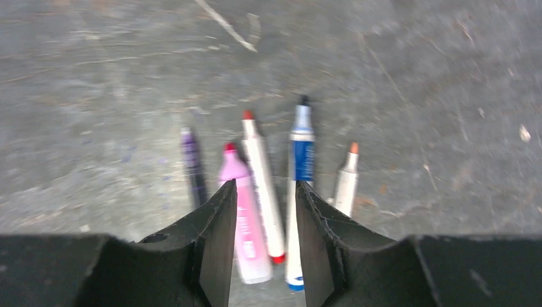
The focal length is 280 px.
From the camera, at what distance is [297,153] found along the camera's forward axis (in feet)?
0.622

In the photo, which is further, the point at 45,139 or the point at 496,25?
the point at 45,139

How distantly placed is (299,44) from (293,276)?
6.55 inches

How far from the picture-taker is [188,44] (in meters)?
0.196

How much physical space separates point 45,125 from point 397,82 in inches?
10.25

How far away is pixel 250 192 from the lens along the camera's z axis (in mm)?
194

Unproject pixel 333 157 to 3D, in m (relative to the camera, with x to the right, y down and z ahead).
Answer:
(0.047, 0.002, 0.200)

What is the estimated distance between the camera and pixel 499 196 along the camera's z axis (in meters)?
0.198

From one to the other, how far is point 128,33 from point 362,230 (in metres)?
0.204

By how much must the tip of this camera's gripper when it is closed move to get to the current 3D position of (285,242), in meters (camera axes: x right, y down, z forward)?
(0.013, 0.049, 0.056)

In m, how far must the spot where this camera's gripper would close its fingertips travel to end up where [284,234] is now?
0.070

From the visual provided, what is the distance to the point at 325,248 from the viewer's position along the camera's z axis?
0.067 metres

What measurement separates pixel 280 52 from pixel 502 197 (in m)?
0.192

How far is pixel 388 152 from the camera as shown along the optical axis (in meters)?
0.198

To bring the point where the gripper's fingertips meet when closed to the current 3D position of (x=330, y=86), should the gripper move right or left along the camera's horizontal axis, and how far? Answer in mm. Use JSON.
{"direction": "right", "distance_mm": 45}

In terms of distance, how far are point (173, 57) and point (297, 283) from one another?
0.612 ft

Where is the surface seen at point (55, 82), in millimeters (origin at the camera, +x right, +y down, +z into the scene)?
(-158, -53, 202)

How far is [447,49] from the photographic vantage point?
0.620 ft

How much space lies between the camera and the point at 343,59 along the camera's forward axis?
7.58 inches

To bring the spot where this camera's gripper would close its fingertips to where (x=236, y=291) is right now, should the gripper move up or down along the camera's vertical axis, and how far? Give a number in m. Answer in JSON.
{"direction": "down", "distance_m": 0.090}

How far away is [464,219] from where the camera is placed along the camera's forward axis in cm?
20.1

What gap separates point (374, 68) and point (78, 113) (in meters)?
0.218

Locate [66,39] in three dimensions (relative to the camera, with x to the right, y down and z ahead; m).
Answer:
(-0.148, -0.083, 0.199)
